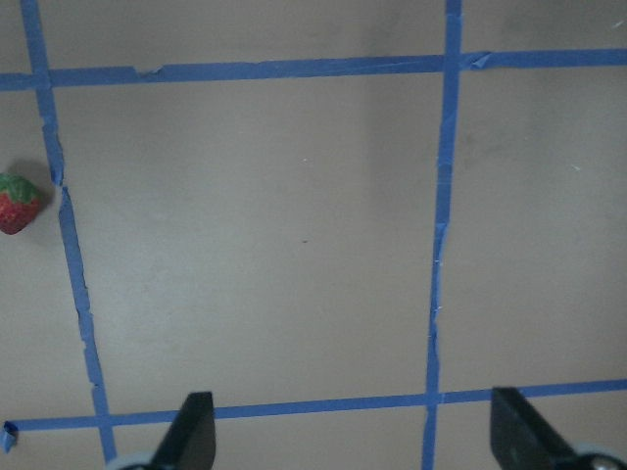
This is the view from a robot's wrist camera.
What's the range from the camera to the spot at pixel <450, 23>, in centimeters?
~27 centimeters
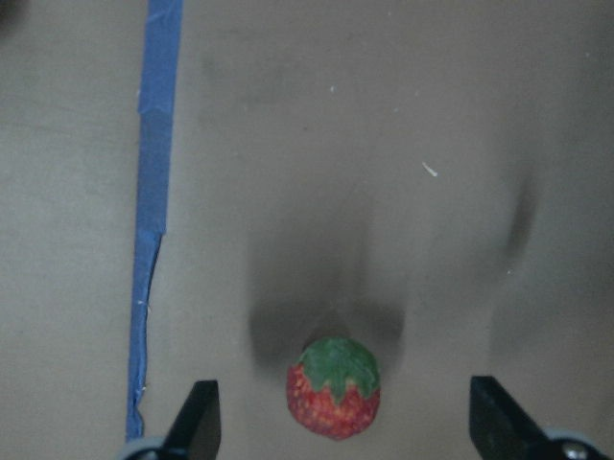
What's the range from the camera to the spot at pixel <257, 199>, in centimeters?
~15 centimeters
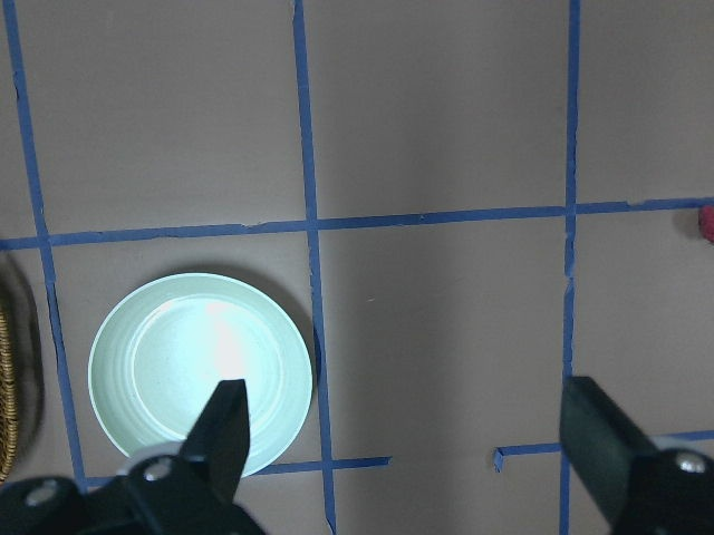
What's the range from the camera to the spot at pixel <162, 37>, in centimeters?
~45 centimeters
